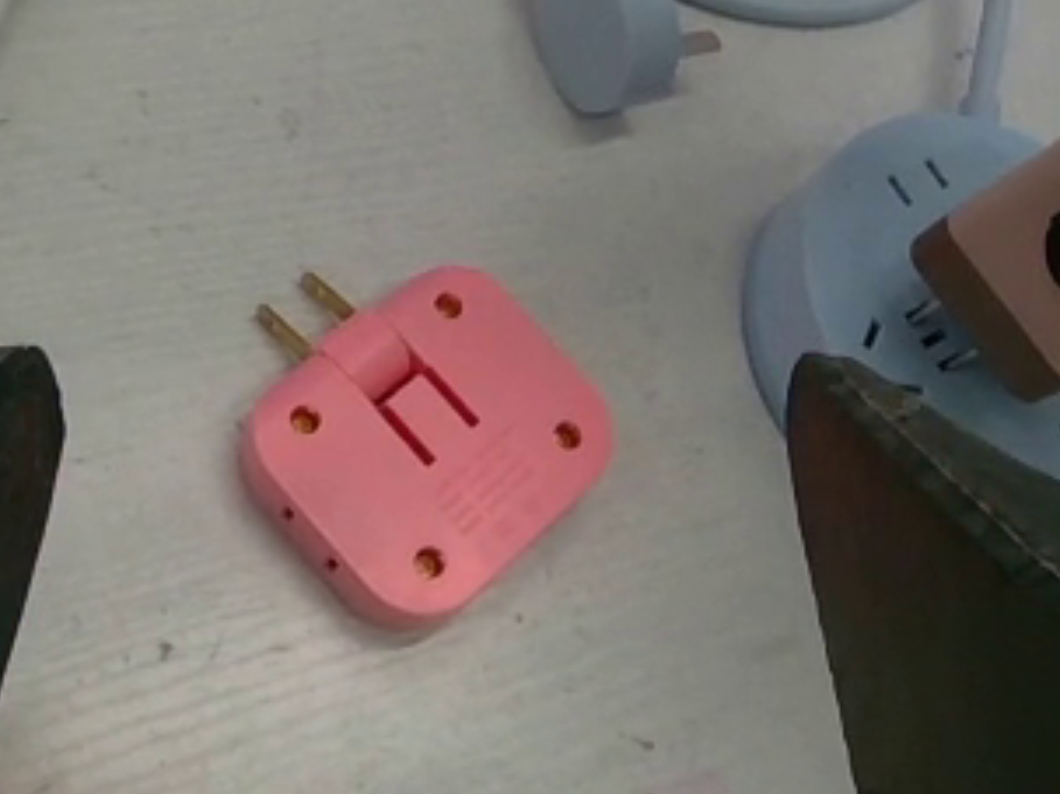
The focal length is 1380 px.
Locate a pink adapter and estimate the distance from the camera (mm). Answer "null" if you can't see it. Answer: (425,487), 264 millimetres
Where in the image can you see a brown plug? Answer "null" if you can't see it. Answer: (1012,295)
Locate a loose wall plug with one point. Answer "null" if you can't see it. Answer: (606,33)
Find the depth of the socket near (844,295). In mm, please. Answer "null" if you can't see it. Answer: About 298 millimetres.
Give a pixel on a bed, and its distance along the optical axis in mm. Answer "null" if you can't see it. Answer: null
